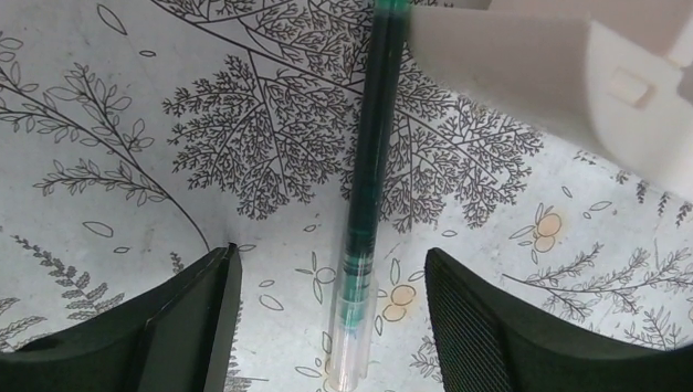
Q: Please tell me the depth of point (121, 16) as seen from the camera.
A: 11.8 cm
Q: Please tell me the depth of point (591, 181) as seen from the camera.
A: 17.6 cm
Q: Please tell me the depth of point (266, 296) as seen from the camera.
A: 16.1 cm
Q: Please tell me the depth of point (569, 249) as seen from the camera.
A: 18.7 cm
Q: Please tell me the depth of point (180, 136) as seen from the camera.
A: 13.3 cm
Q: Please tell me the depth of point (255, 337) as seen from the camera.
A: 16.7 cm
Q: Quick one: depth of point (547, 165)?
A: 16.8 cm
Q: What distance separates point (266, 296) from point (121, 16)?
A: 9.6 cm
